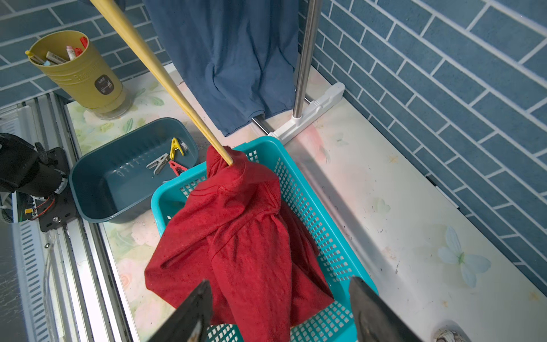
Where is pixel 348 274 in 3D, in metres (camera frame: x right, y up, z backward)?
(0.125, -0.158, -0.334)

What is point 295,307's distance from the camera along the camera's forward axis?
291mm

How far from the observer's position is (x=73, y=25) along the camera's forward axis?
49.2cm

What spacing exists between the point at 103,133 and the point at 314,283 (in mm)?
630

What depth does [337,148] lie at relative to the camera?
53.0cm

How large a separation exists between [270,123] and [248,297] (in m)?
0.422

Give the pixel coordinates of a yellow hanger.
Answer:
(165, 79)

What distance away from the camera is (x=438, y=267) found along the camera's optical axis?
420 mm

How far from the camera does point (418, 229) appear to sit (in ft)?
1.480

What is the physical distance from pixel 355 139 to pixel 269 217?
388 millimetres

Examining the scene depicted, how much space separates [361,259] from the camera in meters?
0.418

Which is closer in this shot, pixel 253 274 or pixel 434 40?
pixel 253 274

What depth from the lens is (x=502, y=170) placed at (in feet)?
1.224

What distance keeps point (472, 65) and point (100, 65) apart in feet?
2.532

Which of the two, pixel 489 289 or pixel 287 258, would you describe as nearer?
pixel 287 258

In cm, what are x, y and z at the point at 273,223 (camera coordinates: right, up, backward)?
(-0.5, -6.2, -27.7)

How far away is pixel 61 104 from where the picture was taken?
1.813 ft

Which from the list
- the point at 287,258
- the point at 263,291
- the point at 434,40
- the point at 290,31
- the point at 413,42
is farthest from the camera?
the point at 290,31
